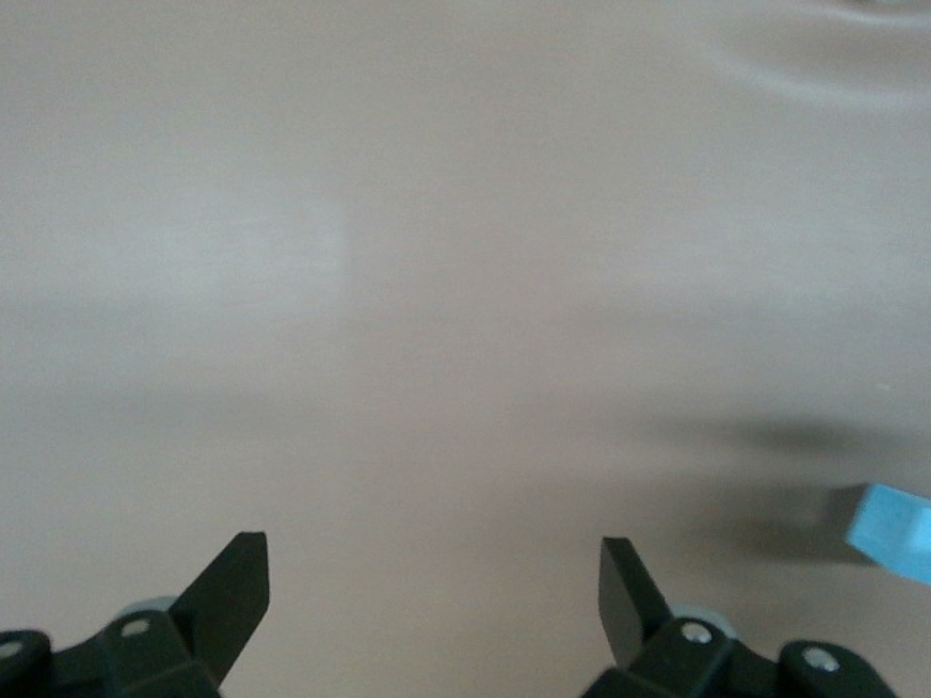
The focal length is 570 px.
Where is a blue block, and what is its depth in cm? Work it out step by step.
Pixel: (890, 530)
Edge pixels: (886, 566), (909, 492)
Size in pixels = √((909 - 886)² + (566 - 492)²) = 77 px
True size ≈ 6.3 cm
Distance = focal length · true size / size in pixels = 570 · 6.3 / 77 = 46.6 cm
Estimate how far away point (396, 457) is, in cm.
50.8
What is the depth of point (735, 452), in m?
0.498
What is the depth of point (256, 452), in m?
0.511
